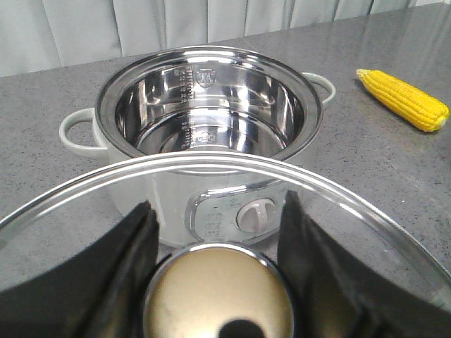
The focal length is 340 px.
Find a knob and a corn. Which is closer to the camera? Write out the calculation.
Knob: at (254, 217), depth ~ 31.2 cm
Corn: at (421, 109), depth ~ 53.5 cm
Compare the depths: 31.2 < 53.5
Closer to the camera: knob
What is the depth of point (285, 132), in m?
0.421
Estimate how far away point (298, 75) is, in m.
0.404
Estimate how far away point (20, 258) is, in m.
0.368
